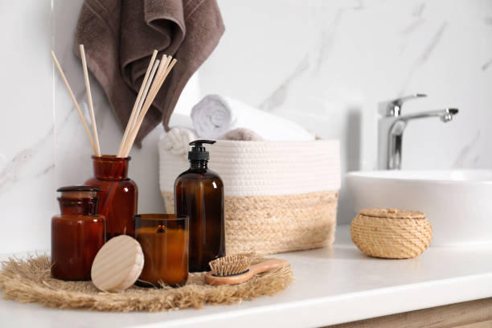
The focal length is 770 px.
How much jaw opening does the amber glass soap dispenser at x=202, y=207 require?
roughly 0.07 m
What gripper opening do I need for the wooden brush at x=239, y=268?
My estimate is 0.04 m.
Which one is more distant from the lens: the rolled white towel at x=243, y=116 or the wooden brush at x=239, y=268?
I think the rolled white towel.
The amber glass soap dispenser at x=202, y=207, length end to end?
Roughly 0.20 m at its longest.
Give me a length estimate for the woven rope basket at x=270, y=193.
Around 0.31 m long.
